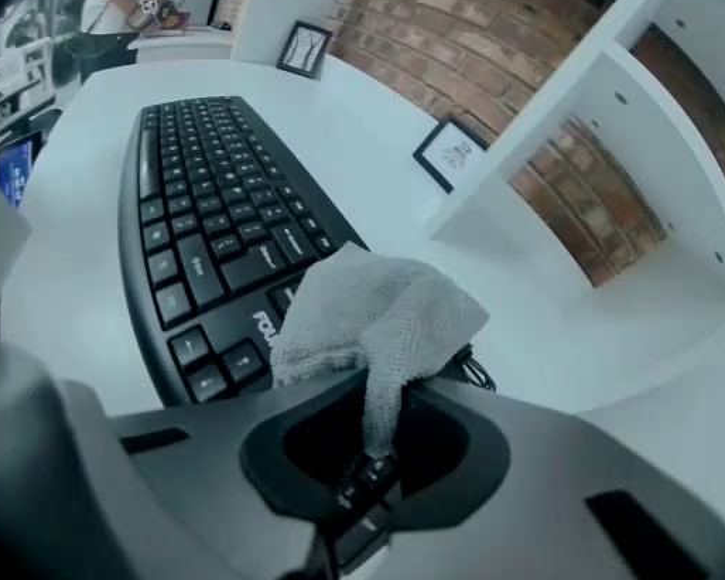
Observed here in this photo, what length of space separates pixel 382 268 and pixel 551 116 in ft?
0.642

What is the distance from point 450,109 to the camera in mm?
354

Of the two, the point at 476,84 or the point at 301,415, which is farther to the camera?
the point at 476,84

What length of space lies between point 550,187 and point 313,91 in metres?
0.572

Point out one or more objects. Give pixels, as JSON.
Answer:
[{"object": "cloth", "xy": [378, 311]}]

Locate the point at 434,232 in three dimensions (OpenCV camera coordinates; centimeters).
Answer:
(7.8, -6.2, 21.8)

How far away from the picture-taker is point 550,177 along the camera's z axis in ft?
0.948

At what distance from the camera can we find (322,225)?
16.1 centimetres

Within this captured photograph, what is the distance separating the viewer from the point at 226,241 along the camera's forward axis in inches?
5.01

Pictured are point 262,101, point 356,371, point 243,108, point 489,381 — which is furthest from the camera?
point 262,101

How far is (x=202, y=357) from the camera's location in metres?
0.097

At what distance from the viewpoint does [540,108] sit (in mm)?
93

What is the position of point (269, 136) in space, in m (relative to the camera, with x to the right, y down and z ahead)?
(-0.107, -0.164, 0.192)

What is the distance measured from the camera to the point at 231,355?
0.102m

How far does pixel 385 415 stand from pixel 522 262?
34.8 centimetres

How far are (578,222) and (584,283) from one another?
127mm

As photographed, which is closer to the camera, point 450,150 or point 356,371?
point 356,371

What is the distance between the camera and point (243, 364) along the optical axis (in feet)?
0.337
